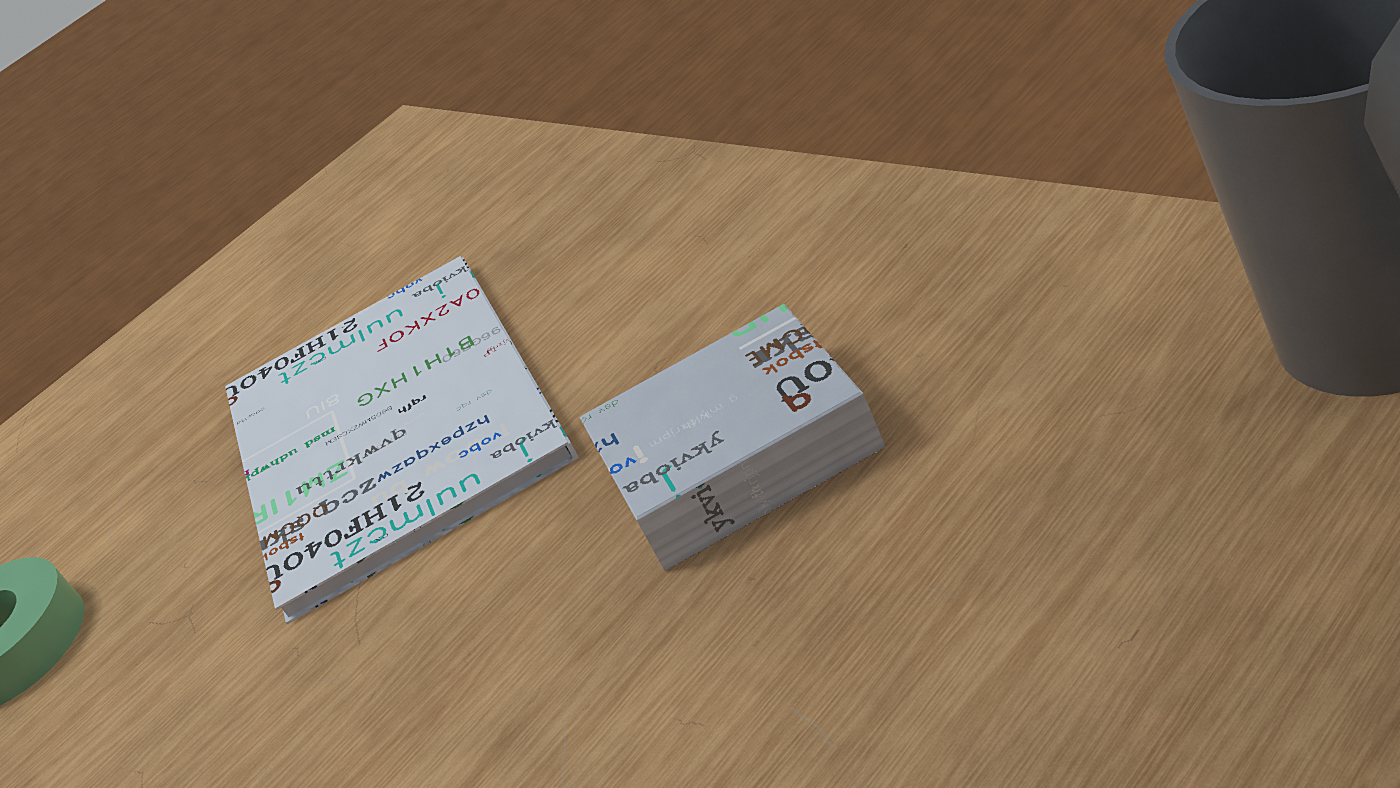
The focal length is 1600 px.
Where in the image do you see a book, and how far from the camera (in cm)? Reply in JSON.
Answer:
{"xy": [388, 436], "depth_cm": 66.0}

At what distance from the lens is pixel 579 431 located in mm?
627

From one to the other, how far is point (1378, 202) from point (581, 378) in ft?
1.069

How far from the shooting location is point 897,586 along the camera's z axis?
49.8 cm

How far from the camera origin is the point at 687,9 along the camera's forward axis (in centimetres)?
310.9

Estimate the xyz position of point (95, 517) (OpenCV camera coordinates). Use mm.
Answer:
(-272, 56, 719)

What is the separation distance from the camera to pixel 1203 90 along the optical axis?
1.425 feet

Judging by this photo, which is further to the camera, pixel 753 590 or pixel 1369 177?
pixel 753 590

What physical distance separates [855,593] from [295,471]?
274 mm

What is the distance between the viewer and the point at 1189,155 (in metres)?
2.106

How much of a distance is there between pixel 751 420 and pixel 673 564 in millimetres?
56

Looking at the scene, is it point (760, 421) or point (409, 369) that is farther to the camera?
point (409, 369)

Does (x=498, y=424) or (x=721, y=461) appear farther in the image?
(x=498, y=424)

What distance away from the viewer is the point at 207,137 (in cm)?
357.8

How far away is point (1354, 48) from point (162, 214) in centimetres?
314.4

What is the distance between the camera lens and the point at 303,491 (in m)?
0.653

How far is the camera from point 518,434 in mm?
625

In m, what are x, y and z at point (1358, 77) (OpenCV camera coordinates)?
(0.200, -0.096, 0.485)
